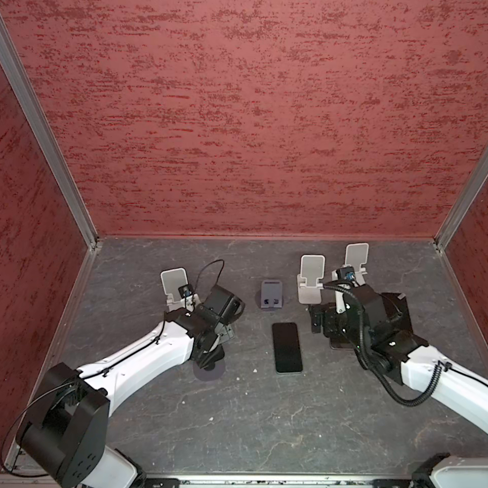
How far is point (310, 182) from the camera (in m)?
1.08
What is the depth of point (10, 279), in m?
0.85
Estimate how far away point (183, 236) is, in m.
1.26
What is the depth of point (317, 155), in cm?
101.4
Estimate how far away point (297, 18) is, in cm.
76.3
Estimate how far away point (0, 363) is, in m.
0.82
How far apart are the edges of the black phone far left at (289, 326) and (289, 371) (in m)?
0.13
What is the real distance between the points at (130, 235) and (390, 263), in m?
0.87
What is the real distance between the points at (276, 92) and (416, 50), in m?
0.32
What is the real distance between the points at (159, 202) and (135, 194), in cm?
7.3
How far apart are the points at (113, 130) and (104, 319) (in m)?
0.52
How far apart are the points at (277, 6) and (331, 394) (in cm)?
86.8
